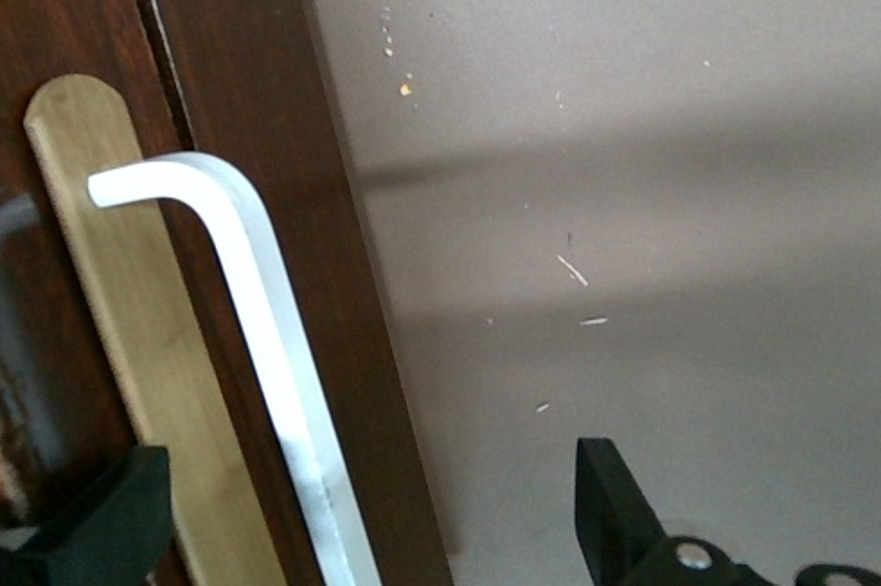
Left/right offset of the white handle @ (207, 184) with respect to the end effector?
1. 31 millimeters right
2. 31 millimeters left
2.
